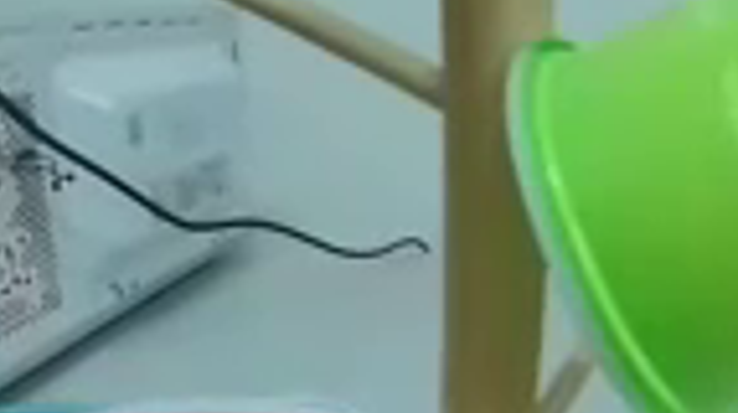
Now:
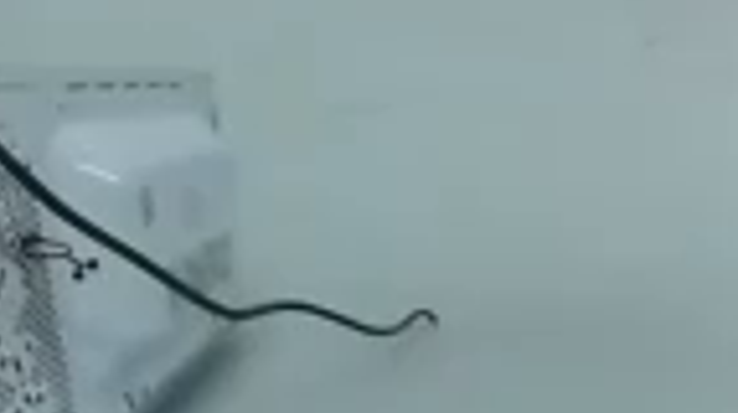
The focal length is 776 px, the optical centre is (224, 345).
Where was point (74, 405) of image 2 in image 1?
[60, 288]
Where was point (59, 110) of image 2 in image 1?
[65, 48]
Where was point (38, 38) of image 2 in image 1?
out of view
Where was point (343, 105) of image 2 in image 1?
hidden
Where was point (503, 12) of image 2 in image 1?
out of view
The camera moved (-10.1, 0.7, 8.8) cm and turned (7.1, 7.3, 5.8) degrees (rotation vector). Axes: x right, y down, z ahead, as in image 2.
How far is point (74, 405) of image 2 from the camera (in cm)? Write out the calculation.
Match in image 1: (60, 288)
Lens distortion: small
Without the rotation = (60, 288) rotated by (-7.1, -7.3, -5.8) degrees = (-47, 407)
Disparity in x = -47 - 74 = -121 px
Pixels from centre = -47 - 224 = -271 px
Depth = (focal length × move right - pixels from centre × move ahead) / disparity = (776 × (-10.1) - (-271) × 8.8) / (-121) = (-7837.6 - (-2384.8)) / (-121) = -5452.8 / (-121) = 45.1 cm
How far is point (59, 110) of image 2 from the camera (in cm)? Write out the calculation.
Match in image 1: (65, 48)
Lens distortion: too large to triangulate
Depth by eye ≈ 43.2 cm
